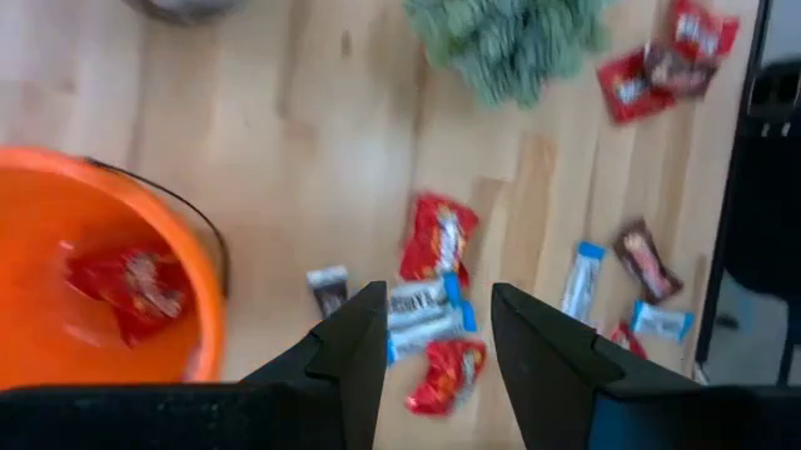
the red candy bag at pixel 457,356 is the destination; in depth from the camera, the orange bucket at pixel 76,208 goes farther
For the red candy bag at pixel 457,356 to get to the orange bucket at pixel 76,208, it must be dragged across the image to the left.
The red wrapper at pixel 446,220, when compared with the orange bucket at pixel 76,208 in the photo, sits on the right.
